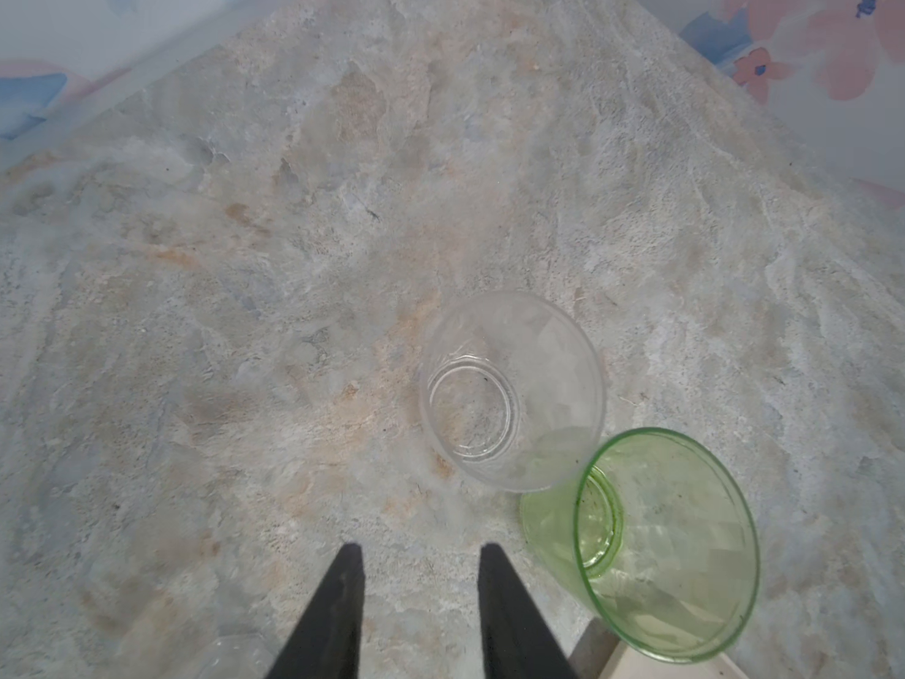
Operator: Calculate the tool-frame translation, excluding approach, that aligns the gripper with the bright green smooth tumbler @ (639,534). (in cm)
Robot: right 12.2 / down 11.2
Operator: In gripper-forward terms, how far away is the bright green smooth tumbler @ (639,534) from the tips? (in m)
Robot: 0.094
